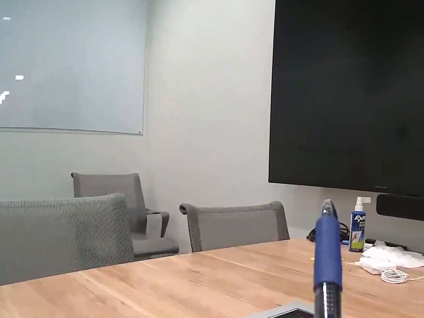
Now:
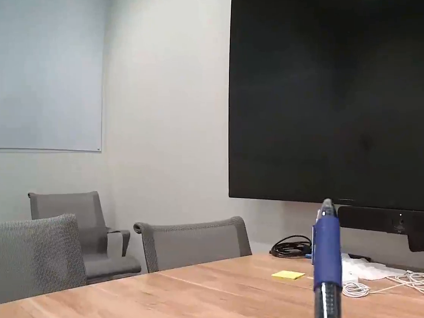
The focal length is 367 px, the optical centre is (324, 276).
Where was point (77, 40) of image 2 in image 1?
[120, 24]
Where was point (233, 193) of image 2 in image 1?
[272, 178]
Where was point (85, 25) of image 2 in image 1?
[128, 9]
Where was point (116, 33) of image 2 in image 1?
[159, 17]
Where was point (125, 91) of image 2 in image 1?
[167, 75]
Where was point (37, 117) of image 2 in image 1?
[80, 99]
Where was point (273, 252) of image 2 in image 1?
[311, 238]
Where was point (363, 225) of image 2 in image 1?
[402, 213]
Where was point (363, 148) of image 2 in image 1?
[405, 137]
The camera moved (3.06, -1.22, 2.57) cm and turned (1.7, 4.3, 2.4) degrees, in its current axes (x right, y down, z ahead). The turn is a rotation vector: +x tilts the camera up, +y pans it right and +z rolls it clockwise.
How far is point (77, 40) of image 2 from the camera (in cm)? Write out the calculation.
Match in image 1: (120, 24)
Lens distortion: too large to triangulate
Estimated depth ~ 204.7 cm
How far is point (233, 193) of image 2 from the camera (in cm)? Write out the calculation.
Match in image 1: (272, 178)
Lens distortion: small
With the camera's turn undone = (272, 178) rotated by (-1.7, -4.3, -2.4) degrees = (240, 191)
Disparity in x = 240 - 233 = 7 px, too small to triangulate
Estimated depth ~ 155.1 cm
